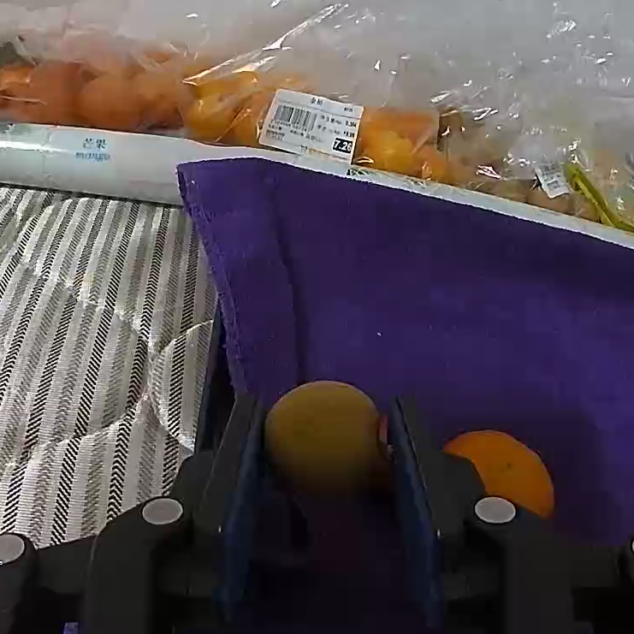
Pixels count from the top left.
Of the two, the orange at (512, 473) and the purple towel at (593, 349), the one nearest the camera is the orange.
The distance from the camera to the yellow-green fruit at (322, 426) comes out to 109 mm.
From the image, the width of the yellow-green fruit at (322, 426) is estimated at 24 mm.
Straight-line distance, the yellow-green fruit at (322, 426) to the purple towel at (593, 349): 186 mm.
